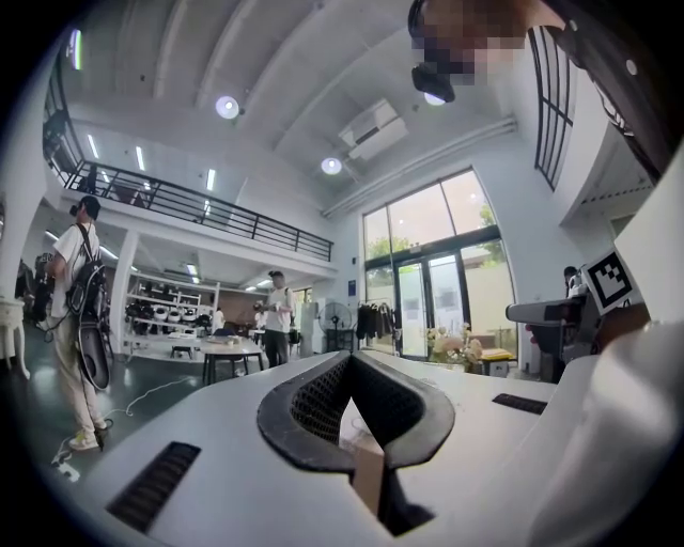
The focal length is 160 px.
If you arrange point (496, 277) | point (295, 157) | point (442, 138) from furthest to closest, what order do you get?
1. point (295, 157)
2. point (442, 138)
3. point (496, 277)

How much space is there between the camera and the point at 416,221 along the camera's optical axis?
154.57 inches

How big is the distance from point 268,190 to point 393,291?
4.513 meters

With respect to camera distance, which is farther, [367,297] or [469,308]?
[367,297]

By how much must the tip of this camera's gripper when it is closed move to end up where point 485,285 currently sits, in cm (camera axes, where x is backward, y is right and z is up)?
(-250.2, 265.8, -19.9)

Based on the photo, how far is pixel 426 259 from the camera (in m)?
3.557

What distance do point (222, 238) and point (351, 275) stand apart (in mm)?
3365

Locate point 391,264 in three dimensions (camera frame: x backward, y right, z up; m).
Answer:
(-4.145, 1.120, 0.220)

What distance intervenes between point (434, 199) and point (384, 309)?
303.7 cm

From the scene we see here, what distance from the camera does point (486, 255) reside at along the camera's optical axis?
2.682m

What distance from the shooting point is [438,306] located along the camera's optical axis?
3181 millimetres

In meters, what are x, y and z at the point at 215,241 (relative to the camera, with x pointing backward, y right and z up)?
(-2.819, -2.790, 0.649)

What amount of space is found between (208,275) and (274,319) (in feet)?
16.319

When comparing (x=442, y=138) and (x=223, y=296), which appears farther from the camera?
(x=223, y=296)

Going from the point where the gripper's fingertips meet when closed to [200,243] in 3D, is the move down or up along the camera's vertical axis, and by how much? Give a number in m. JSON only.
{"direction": "up", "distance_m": 0.659}

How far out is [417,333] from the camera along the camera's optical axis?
3369 mm

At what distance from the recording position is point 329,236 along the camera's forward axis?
5623 mm

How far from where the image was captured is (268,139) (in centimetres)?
377.9

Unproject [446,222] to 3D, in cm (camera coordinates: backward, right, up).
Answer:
(-335.9, 226.0, 116.5)

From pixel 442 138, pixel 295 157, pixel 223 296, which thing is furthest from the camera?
pixel 223 296

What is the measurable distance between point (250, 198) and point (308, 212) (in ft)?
6.108

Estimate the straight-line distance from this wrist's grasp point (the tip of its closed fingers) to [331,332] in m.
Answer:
4.498

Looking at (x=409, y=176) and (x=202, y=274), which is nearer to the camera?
(x=409, y=176)

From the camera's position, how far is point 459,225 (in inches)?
123.80

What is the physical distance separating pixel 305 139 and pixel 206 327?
5.346 m

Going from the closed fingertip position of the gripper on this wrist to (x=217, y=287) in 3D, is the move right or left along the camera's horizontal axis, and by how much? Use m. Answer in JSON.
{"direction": "left", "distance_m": 2.685}

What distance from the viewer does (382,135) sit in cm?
308.4
